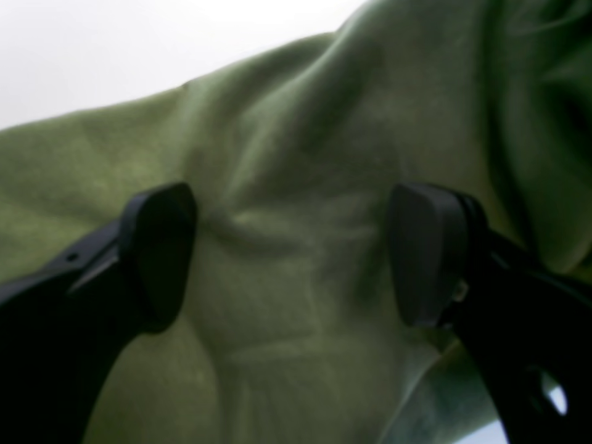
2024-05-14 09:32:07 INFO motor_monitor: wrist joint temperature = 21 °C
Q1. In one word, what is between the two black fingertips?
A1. Fabric

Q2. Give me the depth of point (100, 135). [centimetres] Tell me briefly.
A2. Looks like 10.8 cm.

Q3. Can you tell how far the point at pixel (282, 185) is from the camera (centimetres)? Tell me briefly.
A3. About 10.4 cm.

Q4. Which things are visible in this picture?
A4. Green fabric, black gripper fingers, white surface

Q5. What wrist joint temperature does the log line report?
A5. The log line reports a wrist joint temperature of 21 °C.

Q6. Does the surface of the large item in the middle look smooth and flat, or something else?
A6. Soft with folds and creases

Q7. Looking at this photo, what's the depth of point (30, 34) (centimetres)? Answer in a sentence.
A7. Point (30, 34) sits about 12.2 cm away.

